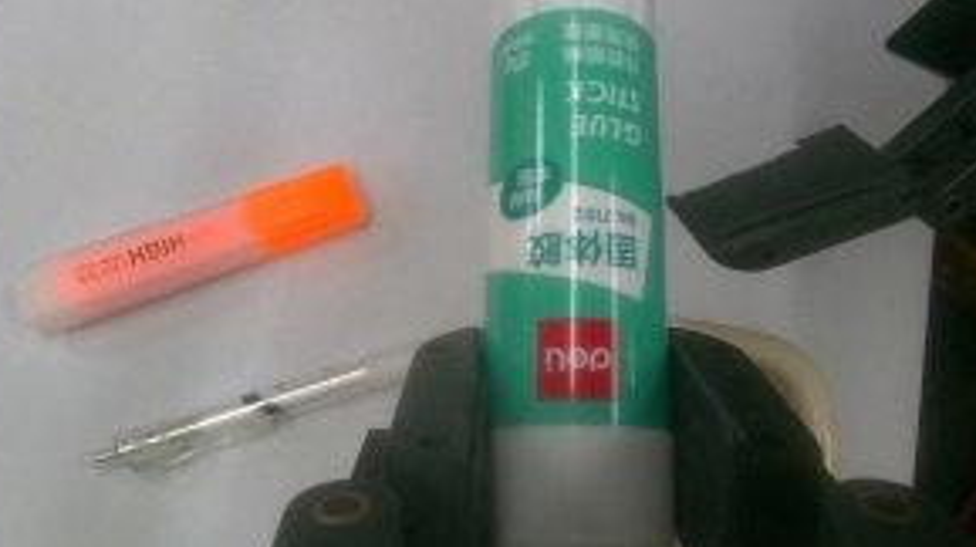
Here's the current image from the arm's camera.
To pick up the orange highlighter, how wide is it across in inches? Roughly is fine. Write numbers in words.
One inch

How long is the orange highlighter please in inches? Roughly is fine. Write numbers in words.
Five inches

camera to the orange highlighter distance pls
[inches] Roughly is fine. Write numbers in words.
Ten inches

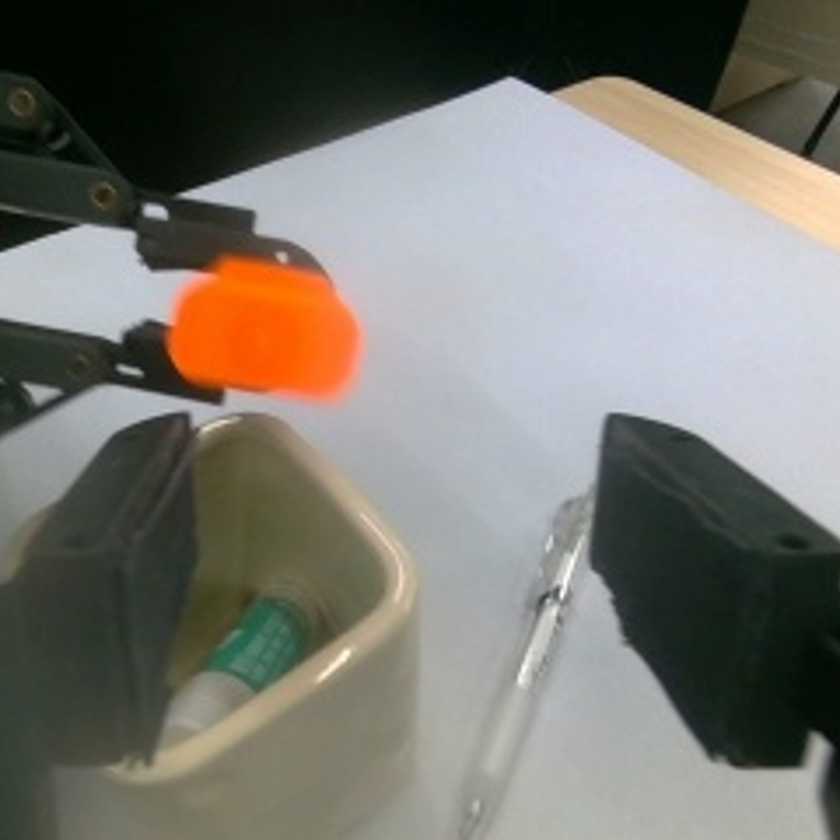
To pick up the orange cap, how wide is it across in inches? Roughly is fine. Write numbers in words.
One inch

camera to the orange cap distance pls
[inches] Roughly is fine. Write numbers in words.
Six inches

